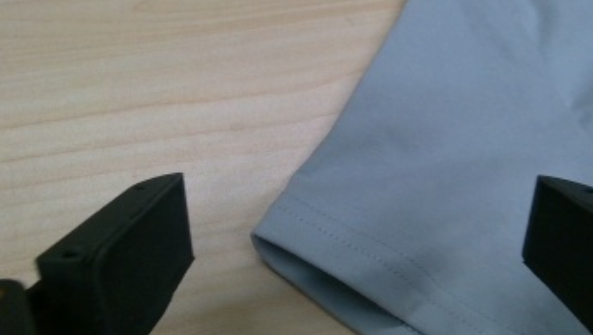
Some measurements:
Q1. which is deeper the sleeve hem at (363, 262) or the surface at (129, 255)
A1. The farther one is the sleeve hem at (363, 262).

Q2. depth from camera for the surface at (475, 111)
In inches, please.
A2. Maybe 6.0 in.

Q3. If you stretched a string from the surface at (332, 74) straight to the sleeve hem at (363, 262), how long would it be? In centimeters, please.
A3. Roughly 7.9 cm.

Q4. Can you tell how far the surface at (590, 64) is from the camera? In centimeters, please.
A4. Maybe 16.7 cm.

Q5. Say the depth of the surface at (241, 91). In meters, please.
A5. Approximately 0.153 m.

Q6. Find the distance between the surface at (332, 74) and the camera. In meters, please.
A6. Depth: 0.158 m.

